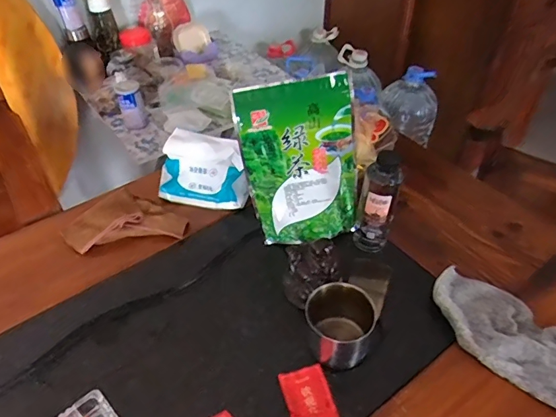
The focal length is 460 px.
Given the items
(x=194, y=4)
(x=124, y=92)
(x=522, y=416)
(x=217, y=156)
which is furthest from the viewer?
(x=194, y=4)

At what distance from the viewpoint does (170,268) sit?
720 mm

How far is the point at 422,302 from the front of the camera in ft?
2.26

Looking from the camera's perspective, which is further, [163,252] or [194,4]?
[194,4]

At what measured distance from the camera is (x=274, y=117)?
2.179 feet

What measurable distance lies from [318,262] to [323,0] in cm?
148.3

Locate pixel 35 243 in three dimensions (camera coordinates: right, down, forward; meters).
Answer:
(-0.397, 0.058, 0.749)

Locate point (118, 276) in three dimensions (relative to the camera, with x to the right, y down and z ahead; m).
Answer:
(-0.248, 0.105, 0.712)

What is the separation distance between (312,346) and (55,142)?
4.198ft

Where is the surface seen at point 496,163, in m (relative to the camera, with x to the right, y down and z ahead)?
(0.621, -0.129, 1.300)

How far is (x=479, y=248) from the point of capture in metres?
0.73

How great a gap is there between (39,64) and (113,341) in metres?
1.11

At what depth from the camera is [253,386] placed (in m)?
0.60

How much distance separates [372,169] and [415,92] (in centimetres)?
103.2

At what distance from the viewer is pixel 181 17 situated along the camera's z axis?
153.8cm

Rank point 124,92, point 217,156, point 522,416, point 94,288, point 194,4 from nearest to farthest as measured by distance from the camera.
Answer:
1. point 522,416
2. point 94,288
3. point 217,156
4. point 124,92
5. point 194,4

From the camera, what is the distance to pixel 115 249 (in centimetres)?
75.0

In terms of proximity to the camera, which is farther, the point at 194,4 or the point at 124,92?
the point at 194,4

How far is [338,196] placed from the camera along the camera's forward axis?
0.73 metres

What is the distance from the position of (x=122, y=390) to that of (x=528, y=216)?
0.70 m

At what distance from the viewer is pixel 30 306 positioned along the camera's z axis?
66.4cm

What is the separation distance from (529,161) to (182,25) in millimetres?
1143

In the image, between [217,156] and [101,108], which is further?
[101,108]
